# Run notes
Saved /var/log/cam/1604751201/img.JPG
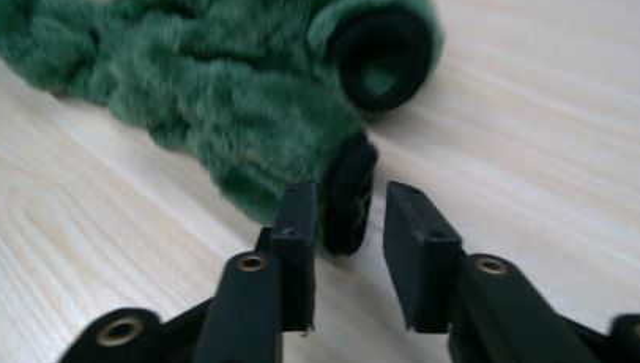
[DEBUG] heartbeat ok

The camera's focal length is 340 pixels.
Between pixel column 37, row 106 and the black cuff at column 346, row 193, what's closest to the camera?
the black cuff at column 346, row 193

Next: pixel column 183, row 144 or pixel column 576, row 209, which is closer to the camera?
pixel column 576, row 209

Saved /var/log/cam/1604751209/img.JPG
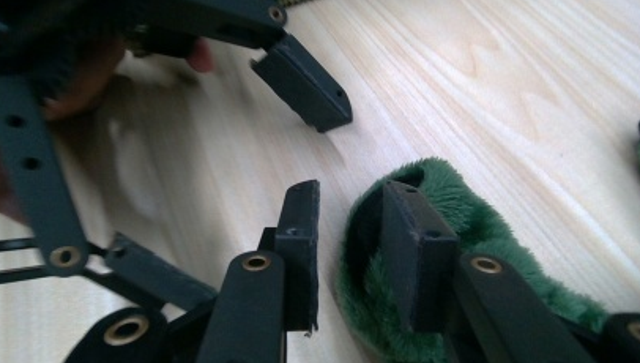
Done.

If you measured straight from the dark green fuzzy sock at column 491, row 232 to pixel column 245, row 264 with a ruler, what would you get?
0.070 meters

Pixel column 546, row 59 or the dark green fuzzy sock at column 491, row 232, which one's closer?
the dark green fuzzy sock at column 491, row 232

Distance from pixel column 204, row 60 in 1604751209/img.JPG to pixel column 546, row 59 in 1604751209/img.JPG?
0.163 meters

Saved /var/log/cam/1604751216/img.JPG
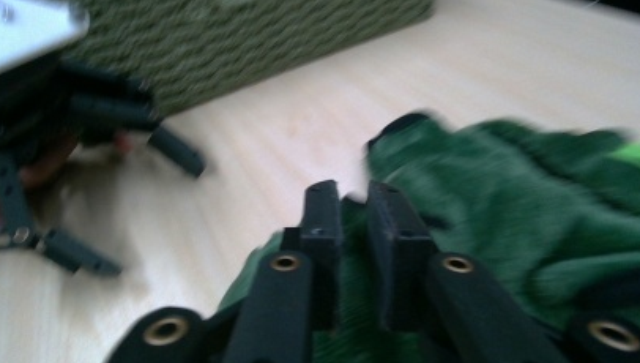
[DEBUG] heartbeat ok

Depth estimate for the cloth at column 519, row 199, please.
0.147 meters

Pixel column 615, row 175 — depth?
0.171 meters

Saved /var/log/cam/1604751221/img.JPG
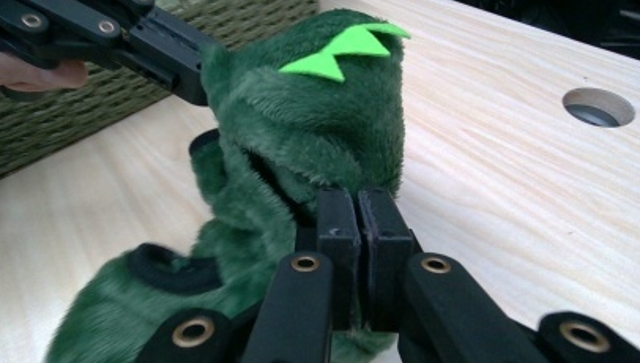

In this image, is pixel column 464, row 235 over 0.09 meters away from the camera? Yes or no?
yes

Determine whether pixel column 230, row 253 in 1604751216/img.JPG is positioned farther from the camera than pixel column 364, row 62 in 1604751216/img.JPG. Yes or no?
no

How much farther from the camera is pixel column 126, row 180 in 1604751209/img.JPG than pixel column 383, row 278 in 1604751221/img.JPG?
0.073 meters

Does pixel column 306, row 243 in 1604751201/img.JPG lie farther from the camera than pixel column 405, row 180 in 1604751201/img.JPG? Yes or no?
no

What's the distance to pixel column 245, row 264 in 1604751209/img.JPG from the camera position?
0.066 meters

